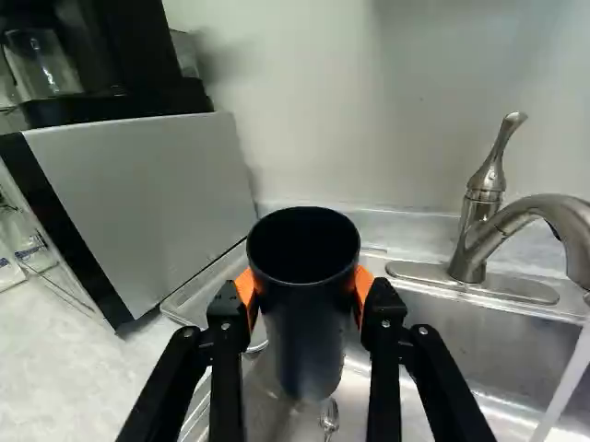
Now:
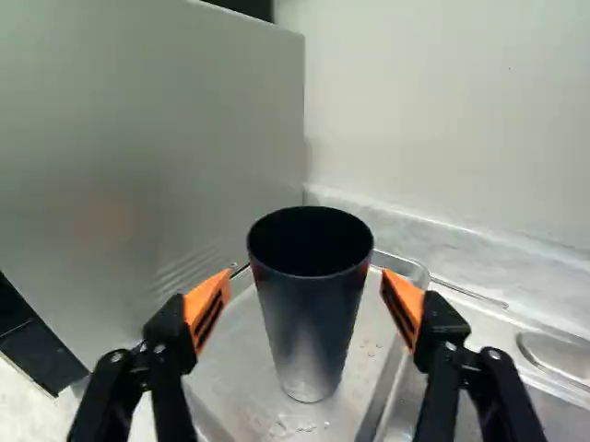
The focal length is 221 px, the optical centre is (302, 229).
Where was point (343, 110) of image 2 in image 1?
[268, 148]
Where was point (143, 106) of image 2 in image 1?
[148, 174]
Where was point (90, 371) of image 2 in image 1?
[134, 318]
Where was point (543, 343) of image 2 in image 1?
[399, 265]
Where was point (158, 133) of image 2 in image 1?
[157, 185]
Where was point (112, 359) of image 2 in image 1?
on the gripper
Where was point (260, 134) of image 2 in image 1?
[213, 174]
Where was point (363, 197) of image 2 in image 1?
[295, 201]
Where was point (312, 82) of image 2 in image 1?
[245, 133]
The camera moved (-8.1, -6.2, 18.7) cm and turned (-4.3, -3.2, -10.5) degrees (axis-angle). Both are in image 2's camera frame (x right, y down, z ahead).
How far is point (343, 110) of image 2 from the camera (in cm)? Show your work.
In image 1: (268, 148)
Lens distortion: small
Without the rotation = (268, 148) rotated by (4.3, 3.2, 10.5) degrees = (297, 125)
Shift in x = 297 - 343 = -46 px
Pixels from centre = 297 - 302 = -5 px
Depth = (focal length × move right - pixels from centre × move ahead) / shift = (221 × (-8.1) - (-5) × 18.7) / (-46) = (-1790.1 - (-93.5)) / (-46) = -1696.6 / (-46) = 36.9 cm
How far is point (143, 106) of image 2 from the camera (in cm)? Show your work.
In image 1: (148, 174)
Lens distortion: small
Without the rotation = (148, 174) rotated by (4.3, 3.2, 10.5) degrees = (176, 132)
Shift in x = 176 - 143 = 33 px
Pixels from centre = 176 - 302 = -126 px
Depth = (focal length × move right - pixels from centre × move ahead) / shift = (221 × (-8.1) - (-126) × 18.7) / 33 = (-1790.1 - (-2356.2)) / 33 = 566.1 / 33 = 17.2 cm
